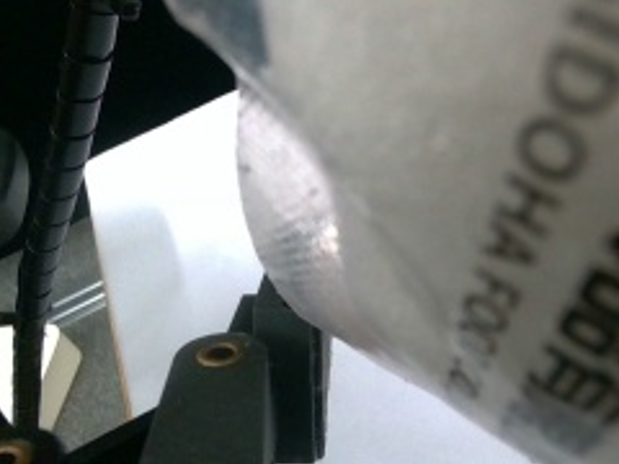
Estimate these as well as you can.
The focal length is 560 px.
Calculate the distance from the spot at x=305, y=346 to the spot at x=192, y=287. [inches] About 8.2in.
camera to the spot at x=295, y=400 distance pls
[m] About 0.091m.
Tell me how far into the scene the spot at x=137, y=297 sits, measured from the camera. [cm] About 29.6cm.
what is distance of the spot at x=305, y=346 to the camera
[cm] About 9.1cm.
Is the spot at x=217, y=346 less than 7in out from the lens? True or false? True.
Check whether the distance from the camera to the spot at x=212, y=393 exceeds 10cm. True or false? False.
